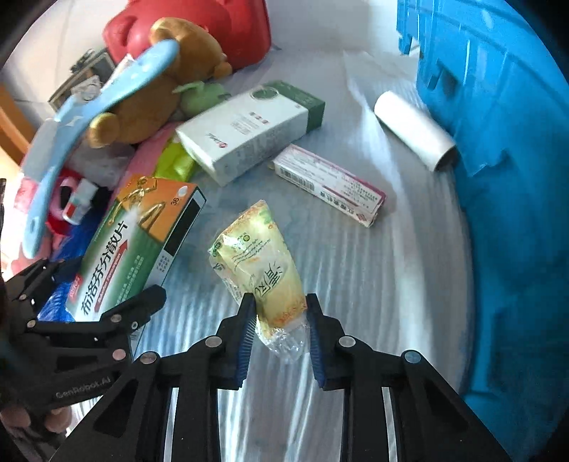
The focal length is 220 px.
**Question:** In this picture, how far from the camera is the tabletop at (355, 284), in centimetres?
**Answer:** 15.3

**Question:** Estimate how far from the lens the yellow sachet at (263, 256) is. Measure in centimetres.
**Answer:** 12.0

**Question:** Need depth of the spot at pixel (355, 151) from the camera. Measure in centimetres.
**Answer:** 20.1

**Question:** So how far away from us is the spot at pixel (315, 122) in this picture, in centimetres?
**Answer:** 20.6

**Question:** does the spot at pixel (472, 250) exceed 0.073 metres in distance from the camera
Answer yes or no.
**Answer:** Yes

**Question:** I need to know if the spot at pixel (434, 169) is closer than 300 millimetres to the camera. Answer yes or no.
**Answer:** Yes

